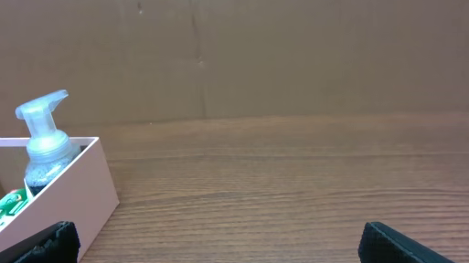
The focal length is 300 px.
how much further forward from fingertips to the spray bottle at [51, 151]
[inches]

8 in

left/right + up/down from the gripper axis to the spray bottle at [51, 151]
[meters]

left by 0.17 m and down by 0.08 m

